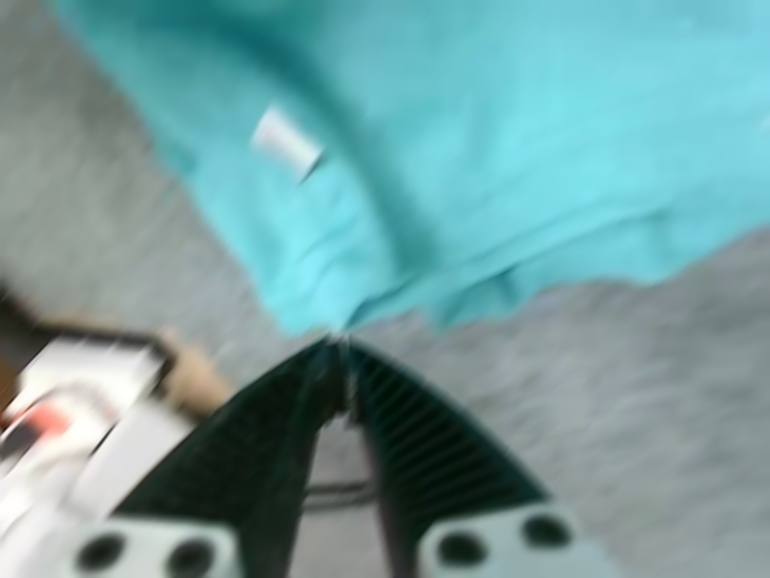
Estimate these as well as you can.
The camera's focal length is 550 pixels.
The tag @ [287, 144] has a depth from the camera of 15.5 cm.
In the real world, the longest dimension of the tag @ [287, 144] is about 2.0 cm.
